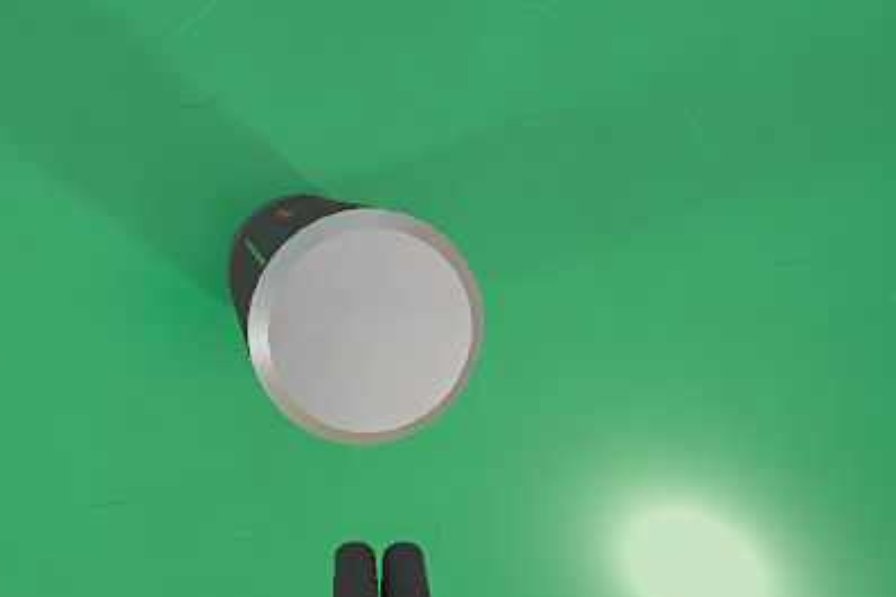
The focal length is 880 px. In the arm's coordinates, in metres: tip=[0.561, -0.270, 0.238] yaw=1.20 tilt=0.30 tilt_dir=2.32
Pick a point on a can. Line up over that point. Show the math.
Can: pixel (354, 316)
Spot straight below the gripper: (264, 336)
Error right in the image: about 0.009 m
Error up in the image: about 0.029 m
Image right, in the arm's axes = (cos(yaw), sin(yaw)) = (cos(1.20), sin(1.20)) = (0.362, 0.932)
Image up, in the arm's axes = (-sin(yaw), cos(yaw)) = (-0.932, 0.362)
Move = error right * image right + error up * image up = 0.009 * (0.362, 0.932) + 0.029 * (-0.932, 0.362) = (-0.024, 0.019) m
Target = tip + move = (0.561, -0.270) + (-0.024, 0.019) = (0.537, -0.251) m
Length of the move = sqrt((-0.024)^2 + 0.019^2) = 0.031 m
Already lined up (within 0.02 m)? 0.031 >= 0.02, so no
